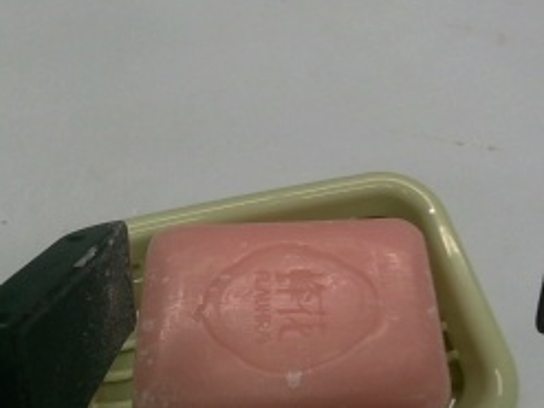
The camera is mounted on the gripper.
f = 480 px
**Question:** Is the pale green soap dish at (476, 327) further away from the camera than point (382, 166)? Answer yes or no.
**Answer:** no

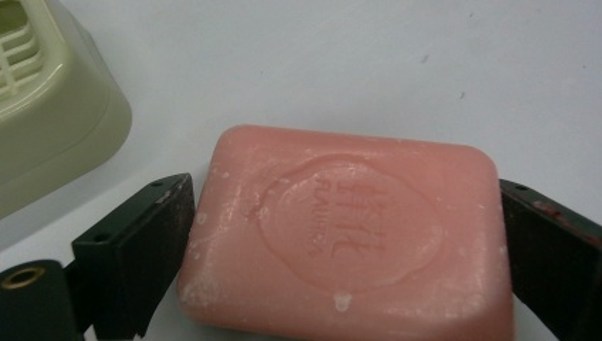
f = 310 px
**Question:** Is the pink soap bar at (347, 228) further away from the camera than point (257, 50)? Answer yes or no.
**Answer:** no

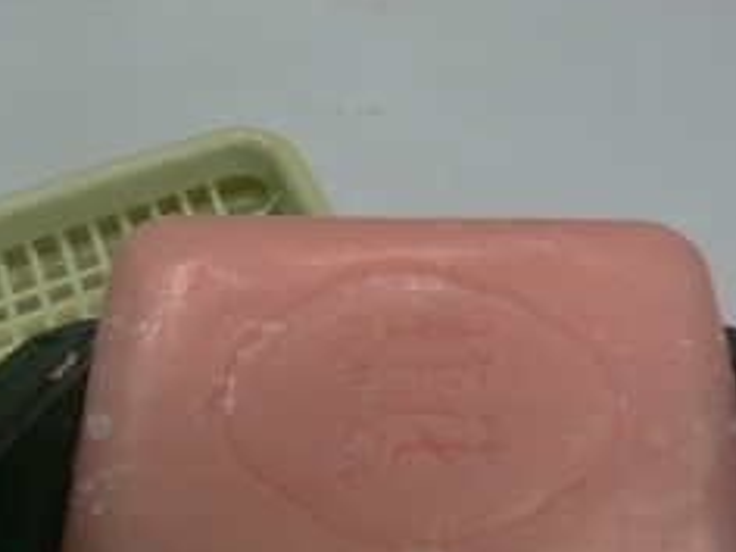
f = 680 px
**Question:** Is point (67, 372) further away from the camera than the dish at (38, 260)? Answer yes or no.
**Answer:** no

